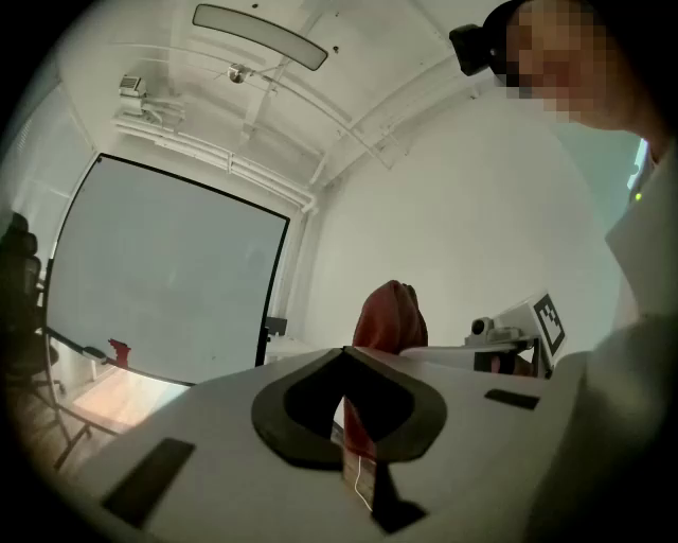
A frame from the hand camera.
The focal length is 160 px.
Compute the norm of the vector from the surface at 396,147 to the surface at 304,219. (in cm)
174.9 cm

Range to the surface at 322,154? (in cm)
232.5 cm

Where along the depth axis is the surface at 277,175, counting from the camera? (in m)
1.994 m

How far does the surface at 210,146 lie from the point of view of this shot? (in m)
1.397 m

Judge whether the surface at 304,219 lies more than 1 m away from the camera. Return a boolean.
True

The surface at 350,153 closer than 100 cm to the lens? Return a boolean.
False

